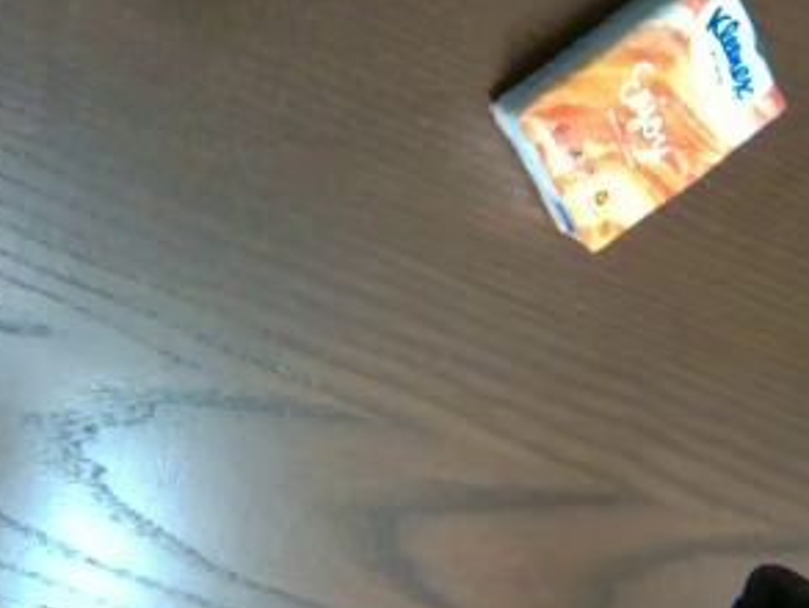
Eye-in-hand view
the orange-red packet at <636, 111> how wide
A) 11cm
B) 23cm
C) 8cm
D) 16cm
C) 8cm
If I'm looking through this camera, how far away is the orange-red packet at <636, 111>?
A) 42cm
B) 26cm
B) 26cm
